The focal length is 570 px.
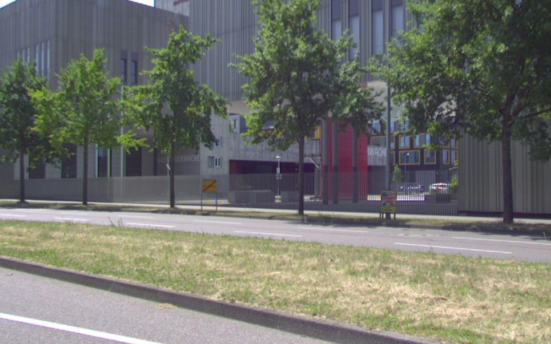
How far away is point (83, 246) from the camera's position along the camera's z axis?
11649mm

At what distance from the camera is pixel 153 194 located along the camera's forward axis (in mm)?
46231

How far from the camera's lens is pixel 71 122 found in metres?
40.0

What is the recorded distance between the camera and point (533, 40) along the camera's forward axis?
644 inches

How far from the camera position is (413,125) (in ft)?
70.9

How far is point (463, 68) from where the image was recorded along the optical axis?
68.6ft

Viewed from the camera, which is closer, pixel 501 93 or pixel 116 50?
pixel 501 93

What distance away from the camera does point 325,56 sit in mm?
26919

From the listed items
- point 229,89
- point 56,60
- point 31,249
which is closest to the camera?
point 31,249

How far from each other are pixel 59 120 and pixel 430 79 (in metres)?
28.7

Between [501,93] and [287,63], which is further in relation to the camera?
[287,63]

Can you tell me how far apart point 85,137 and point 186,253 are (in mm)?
29646

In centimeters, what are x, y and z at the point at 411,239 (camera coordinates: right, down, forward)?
(376, 180, 1541)

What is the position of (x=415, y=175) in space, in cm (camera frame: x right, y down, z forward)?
(740, 17, 2943)

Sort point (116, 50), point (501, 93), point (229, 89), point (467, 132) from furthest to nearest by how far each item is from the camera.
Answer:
1. point (116, 50)
2. point (229, 89)
3. point (467, 132)
4. point (501, 93)

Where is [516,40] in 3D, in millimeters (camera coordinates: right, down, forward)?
(7162, -3796, 16382)

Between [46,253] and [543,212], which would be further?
[543,212]

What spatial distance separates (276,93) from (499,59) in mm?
11858

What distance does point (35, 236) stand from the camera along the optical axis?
1431 cm

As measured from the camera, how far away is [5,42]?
6741 centimetres

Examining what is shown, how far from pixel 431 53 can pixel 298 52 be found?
5783 mm

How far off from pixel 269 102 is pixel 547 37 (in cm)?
1248

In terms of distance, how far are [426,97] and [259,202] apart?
1739 centimetres
